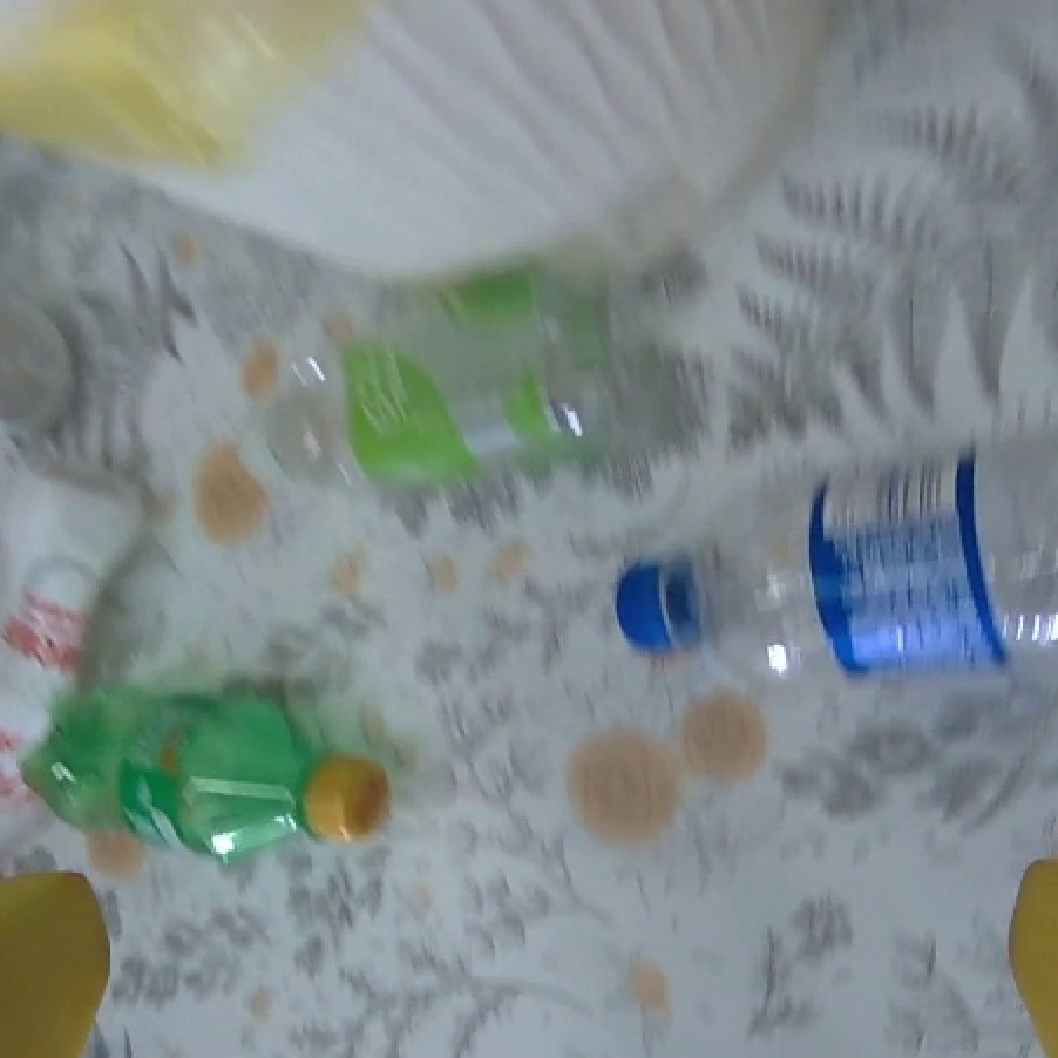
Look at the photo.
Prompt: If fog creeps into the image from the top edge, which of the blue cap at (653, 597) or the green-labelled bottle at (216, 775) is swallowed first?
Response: the blue cap

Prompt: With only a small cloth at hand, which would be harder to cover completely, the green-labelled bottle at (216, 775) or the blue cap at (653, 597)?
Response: the green-labelled bottle

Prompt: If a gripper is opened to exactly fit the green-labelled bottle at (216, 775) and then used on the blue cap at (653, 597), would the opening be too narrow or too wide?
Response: too wide

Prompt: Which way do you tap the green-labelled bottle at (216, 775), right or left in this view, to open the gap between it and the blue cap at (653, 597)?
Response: left

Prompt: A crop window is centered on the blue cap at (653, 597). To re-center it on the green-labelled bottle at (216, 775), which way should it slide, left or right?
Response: left

